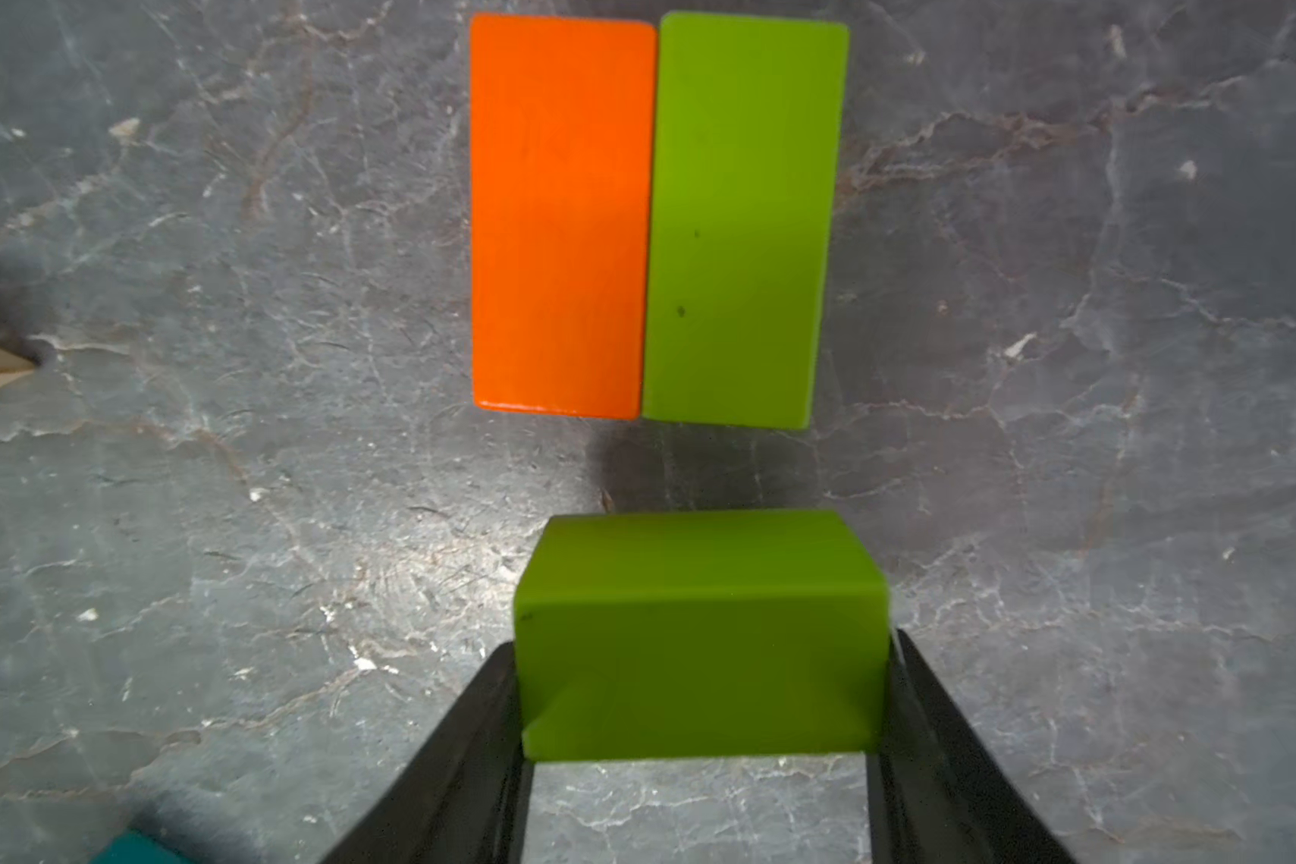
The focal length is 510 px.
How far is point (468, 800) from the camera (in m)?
0.072
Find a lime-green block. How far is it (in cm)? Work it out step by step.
Position in the image: (706, 628)
Edge pixels: (516, 640), (888, 628)
Size in the image = sqrt((888 - 516)^2 + (640 - 628)^2) = 372 px
Actual size ≈ 6.0 cm
Distance = focal length * actual size / size in the image = 510 * 6.0 / 372 = 8.2 cm
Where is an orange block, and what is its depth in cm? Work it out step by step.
Position in the image: (564, 75)
Edge pixels: (472, 212), (648, 220)
Size in the image = sqrt((648 - 472)^2 + (220 - 212)^2) = 176 px
Actual size ≈ 3.0 cm
Distance = focal length * actual size / size in the image = 510 * 3.0 / 176 = 8.7 cm
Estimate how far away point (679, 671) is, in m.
0.083
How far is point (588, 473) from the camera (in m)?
0.124
